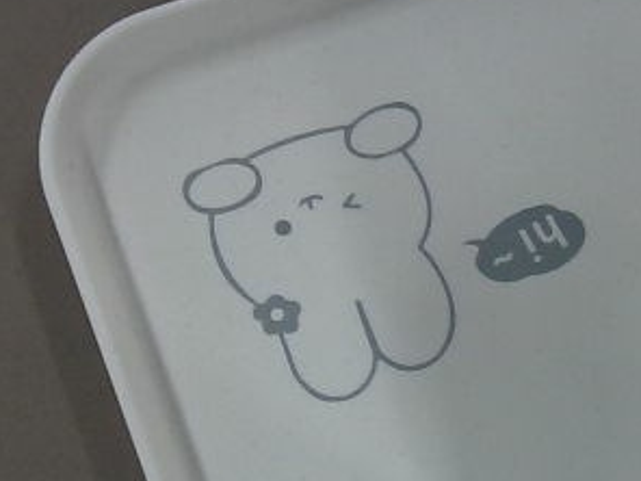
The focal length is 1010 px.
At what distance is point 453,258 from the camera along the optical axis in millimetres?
242

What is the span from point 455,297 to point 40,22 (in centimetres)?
11.9

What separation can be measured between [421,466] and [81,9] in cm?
13.5

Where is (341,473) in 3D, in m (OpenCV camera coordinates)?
(0.005, 0.054, 0.230)

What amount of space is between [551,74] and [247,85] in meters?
0.075

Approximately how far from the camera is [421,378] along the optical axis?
23.6cm

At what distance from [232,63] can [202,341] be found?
67 millimetres

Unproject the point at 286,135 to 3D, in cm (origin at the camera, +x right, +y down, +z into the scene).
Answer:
(-0.8, -2.5, 24.3)

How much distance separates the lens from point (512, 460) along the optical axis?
23.5cm

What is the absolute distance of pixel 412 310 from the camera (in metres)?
0.238

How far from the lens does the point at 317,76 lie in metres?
0.246

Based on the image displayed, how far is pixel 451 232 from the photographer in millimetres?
243

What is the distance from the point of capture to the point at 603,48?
25.6cm

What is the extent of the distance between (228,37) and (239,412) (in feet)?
0.292

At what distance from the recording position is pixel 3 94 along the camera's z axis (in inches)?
9.39

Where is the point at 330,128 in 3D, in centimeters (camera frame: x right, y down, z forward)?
(0.2, -2.7, 24.4)

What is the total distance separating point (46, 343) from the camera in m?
0.229

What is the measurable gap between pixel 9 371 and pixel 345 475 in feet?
0.263
